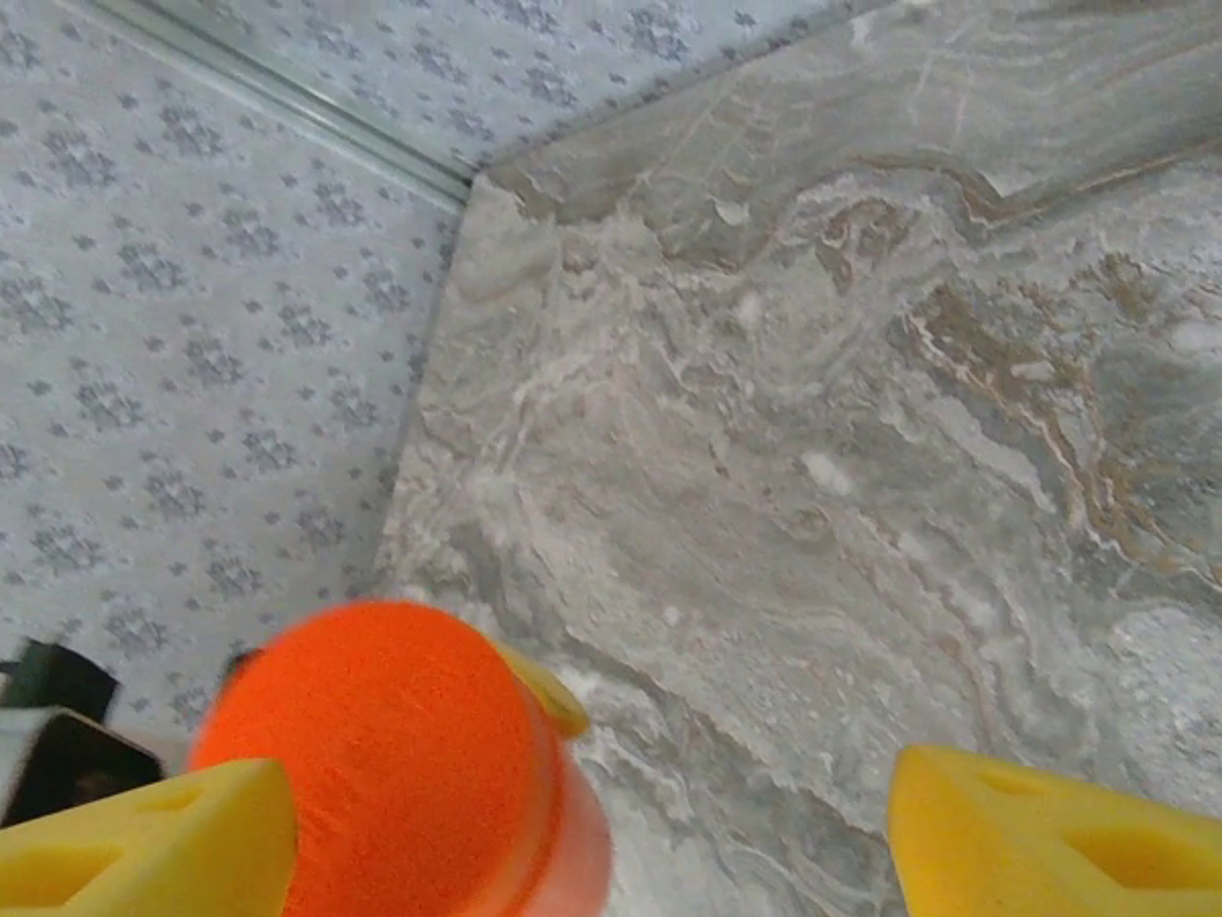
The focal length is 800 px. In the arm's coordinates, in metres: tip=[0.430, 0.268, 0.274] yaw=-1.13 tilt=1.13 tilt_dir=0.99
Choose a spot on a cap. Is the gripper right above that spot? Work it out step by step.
Cap: pixel (385, 775)
Spot straight below the gripper: (1195, 827)
Offset right in the image ≈ -0.028 m
Offset up in the image ≈ 0.003 m
Image right, in the arm's axes = (cos(yaw), sin(yaw)) = (cos(-1.13), sin(-1.13)) = (0.427, -0.904)
Image up, in the arm's axes = (-sin(yaw), cos(yaw)) = (0.904, 0.427)
Move = offset right * image right + offset up * image up = -0.028 * (0.427, -0.904) + 0.003 * (0.904, 0.427) = (-0.009, 0.027) m
New position = tip + move = (0.430, 0.268) + (-0.009, 0.027) = (0.421, 0.295) m
Distance to move = sqrt((-0.009)^2 + 0.027^2) = 0.028 m
Lined up (within 0.02 m)? 0.028 >= 0.02, so no
